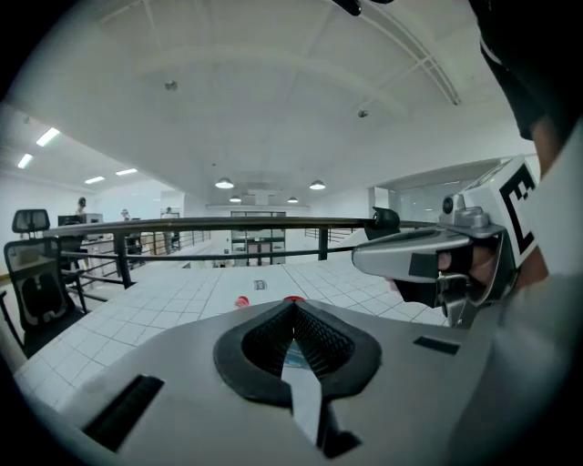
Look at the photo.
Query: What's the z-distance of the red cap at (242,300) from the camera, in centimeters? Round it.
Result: 30
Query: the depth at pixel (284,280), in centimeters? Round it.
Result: 53
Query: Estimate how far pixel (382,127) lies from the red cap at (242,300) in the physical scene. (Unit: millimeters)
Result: 4761
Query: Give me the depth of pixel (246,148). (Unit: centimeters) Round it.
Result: 388
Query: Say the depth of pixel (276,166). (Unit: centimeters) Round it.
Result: 515
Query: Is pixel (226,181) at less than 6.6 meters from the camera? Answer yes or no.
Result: yes
